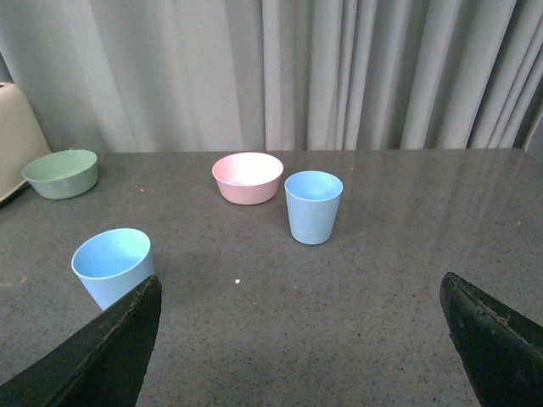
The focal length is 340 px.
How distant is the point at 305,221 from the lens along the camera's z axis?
1.459ft

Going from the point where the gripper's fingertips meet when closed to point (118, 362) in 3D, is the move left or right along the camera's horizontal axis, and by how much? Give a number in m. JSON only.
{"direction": "left", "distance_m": 0.042}

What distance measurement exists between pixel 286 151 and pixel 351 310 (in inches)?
17.49

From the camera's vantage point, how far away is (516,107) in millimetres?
681

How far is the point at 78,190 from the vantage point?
1.956 ft

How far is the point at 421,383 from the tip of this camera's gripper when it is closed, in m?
0.280

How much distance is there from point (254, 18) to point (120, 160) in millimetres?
394

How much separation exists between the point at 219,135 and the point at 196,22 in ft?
0.726

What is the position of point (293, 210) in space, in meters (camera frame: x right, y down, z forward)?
(0.028, 0.004, 0.447)

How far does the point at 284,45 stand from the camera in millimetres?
614

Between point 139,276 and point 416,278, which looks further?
point 416,278

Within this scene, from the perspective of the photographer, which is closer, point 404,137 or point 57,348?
point 57,348

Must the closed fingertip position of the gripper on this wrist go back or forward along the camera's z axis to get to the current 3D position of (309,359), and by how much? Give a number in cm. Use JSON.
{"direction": "forward", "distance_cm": 22.8}

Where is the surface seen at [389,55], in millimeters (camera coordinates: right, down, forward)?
(223, -290, 638)

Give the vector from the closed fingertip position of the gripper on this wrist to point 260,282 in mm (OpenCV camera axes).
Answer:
(-21, 70, 315)

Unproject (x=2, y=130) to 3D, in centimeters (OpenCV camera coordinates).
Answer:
(-47.0, -13.5, 58.3)

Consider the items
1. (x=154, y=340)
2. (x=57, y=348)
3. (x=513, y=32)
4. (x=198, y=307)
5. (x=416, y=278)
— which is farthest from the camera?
(x=513, y=32)

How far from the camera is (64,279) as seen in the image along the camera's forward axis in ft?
1.385

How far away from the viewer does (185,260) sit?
1.474ft

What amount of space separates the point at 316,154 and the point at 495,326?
66.8 centimetres

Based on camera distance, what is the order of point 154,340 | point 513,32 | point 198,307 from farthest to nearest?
point 513,32 > point 198,307 > point 154,340

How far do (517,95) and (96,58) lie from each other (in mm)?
820

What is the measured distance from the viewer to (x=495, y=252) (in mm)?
456

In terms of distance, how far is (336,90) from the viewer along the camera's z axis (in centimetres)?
65.3

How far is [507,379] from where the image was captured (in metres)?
0.075

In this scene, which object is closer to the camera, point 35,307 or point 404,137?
point 35,307

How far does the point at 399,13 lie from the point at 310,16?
157 mm
